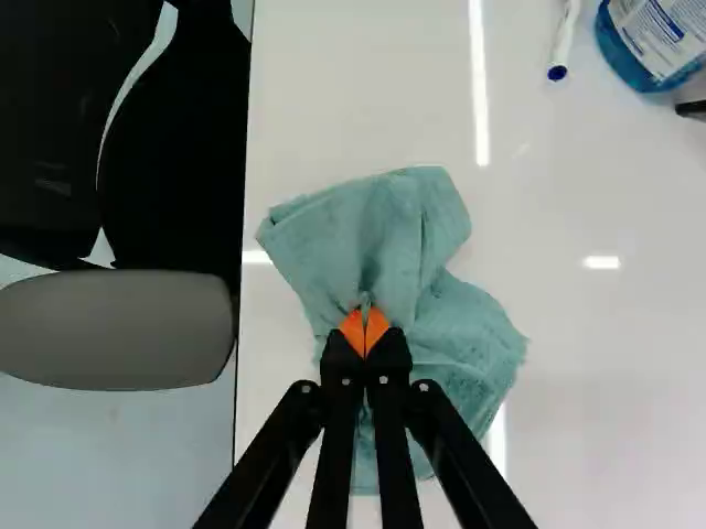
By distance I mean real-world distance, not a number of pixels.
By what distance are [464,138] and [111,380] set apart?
367 millimetres

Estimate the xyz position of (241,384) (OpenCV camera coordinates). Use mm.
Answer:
(-102, 90, 218)

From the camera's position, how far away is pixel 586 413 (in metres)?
0.217

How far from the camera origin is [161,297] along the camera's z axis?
8.69 inches

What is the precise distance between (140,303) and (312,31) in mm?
298

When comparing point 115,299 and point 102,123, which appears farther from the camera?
point 102,123

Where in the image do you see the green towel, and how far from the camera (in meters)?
(446, 332), 0.194 meters

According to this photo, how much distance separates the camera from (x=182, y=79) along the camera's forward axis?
46.9 cm

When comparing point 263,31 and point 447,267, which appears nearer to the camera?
point 447,267

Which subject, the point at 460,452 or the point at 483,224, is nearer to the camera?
the point at 460,452

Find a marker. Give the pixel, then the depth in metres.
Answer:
(563, 42), 0.243 metres

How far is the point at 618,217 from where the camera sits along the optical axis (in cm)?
23.7

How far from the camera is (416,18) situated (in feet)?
0.844

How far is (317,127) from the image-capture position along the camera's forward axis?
0.243 m

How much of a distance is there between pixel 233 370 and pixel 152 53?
1.971 ft

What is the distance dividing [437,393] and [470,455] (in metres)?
0.029

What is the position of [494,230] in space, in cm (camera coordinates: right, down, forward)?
(11.6, -3.9, 23.4)

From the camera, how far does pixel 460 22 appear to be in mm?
257

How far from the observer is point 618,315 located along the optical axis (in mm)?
227

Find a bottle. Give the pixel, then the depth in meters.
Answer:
[645, 46], 0.221 meters
